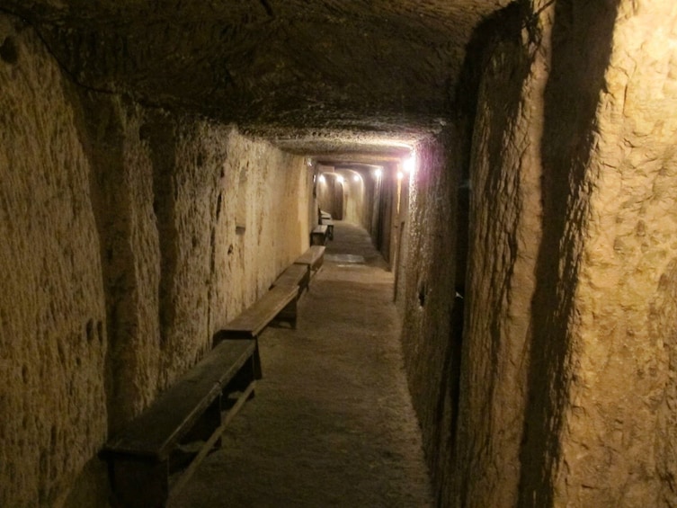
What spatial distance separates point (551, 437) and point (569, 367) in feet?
0.69

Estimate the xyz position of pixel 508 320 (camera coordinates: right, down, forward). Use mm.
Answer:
(534, 209, 1658)

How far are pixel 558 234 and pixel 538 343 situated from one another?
335mm

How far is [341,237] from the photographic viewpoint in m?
16.8

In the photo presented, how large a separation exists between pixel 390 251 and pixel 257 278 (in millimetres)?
4888

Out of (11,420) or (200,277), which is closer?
(11,420)

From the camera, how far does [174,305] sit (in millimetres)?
3373

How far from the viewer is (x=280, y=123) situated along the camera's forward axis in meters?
4.07

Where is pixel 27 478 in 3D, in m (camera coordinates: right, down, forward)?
(-1.15, 0.83, 1.95)

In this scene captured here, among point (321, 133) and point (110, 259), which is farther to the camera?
point (321, 133)

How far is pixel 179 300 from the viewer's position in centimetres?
348

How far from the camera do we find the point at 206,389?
10.8ft

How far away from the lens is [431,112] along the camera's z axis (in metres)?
3.10

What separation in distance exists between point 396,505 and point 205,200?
2437mm

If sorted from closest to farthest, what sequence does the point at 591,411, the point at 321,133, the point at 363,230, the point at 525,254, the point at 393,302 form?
the point at 591,411
the point at 525,254
the point at 321,133
the point at 393,302
the point at 363,230

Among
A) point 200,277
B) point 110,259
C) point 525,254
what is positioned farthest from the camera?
point 200,277

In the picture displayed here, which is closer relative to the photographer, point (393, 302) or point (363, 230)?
point (393, 302)

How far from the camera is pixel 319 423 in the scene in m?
3.87

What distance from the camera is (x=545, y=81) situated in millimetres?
1522

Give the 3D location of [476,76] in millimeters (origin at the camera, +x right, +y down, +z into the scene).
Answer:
(596, -762, 2270)

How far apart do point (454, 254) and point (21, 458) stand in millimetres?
2143

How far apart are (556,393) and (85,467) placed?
210 cm

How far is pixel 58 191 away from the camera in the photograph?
2135 mm
